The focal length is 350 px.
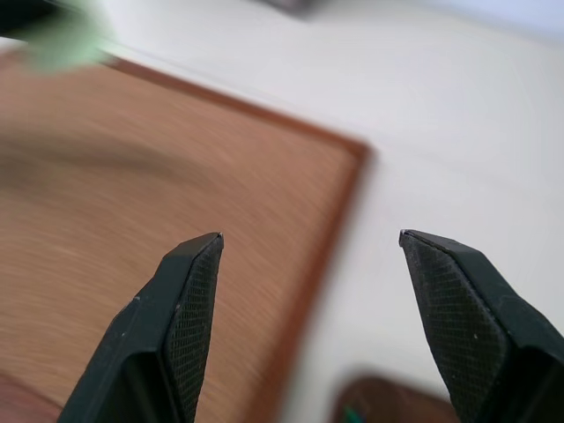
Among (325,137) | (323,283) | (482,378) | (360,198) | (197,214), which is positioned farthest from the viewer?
(325,137)

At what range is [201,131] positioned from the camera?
30.5 centimetres

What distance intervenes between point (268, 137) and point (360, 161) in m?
0.084

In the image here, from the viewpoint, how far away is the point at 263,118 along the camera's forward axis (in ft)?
1.062

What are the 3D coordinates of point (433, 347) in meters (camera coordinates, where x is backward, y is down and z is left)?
(-0.084, 0.034, -0.038)

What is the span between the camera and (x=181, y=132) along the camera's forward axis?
301 millimetres

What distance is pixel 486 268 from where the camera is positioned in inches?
2.84

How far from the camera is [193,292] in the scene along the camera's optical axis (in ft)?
0.239

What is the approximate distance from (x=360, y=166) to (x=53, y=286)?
0.240 m

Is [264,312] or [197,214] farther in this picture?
[197,214]

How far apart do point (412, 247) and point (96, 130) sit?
0.936ft

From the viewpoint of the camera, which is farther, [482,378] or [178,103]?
[178,103]

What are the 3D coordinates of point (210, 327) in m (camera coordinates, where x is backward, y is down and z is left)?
(-0.087, 0.029, 0.017)

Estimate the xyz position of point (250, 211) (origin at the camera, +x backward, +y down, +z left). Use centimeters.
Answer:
(-25.8, 0.0, 2.1)

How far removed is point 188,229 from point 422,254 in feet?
0.598

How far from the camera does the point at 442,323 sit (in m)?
0.079

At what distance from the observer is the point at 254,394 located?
183 millimetres

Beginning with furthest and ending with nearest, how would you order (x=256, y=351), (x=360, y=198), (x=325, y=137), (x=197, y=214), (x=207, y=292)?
(x=325, y=137), (x=360, y=198), (x=197, y=214), (x=256, y=351), (x=207, y=292)

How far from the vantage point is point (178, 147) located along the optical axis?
0.949 feet

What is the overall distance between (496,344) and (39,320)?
0.225m

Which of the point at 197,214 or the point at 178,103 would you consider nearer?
the point at 197,214

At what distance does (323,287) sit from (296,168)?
0.108 meters

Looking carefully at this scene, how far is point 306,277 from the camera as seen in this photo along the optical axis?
22.8cm
